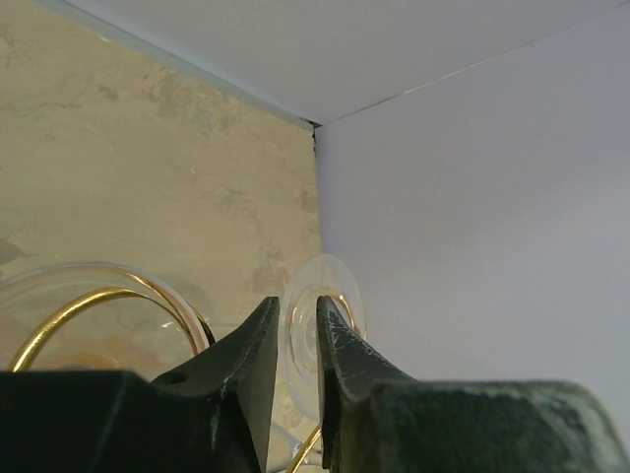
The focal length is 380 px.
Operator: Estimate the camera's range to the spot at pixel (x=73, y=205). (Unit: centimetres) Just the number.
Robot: 41
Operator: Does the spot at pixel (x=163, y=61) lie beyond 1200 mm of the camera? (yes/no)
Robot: no
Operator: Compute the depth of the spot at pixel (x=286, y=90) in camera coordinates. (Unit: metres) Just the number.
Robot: 0.68
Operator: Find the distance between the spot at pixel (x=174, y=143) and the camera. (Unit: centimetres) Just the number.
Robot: 52
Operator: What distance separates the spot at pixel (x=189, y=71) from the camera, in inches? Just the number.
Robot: 22
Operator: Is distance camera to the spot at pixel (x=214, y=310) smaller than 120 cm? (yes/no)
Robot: yes
